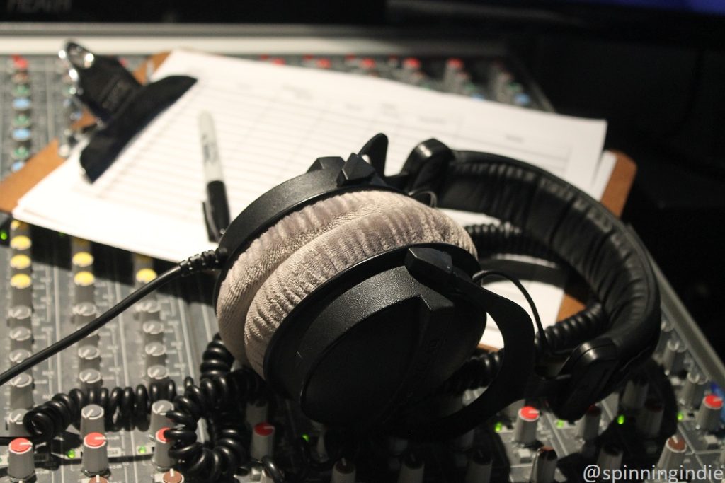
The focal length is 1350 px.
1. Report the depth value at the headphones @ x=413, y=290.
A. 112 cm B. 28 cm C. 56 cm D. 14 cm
C.
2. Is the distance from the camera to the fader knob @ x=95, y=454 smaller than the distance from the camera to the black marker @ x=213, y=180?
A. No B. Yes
B.
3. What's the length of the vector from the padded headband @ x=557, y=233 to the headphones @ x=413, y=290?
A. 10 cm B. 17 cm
B.
